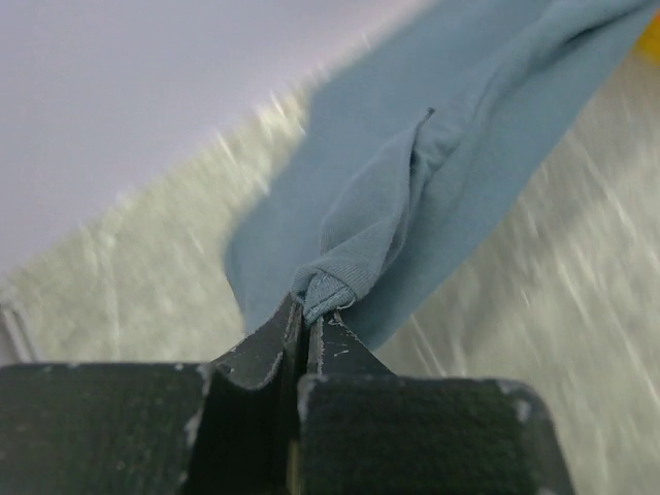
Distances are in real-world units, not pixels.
Between point x=212, y=335 and point x=168, y=71, the distance is 321 mm.
The range from the camera to point x=637, y=357 is 432 mm.
As far as I can tell, point x=103, y=263 is 541 mm from the camera.
Point x=90, y=177 sits 518 mm from the camera.
Depth-wise, of point x=168, y=71 and point x=354, y=31, the nearer is point x=168, y=71.
Straight-line distance, point x=354, y=31 to point x=90, y=177: 433 mm.
The depth at point x=212, y=335 is 486 mm.
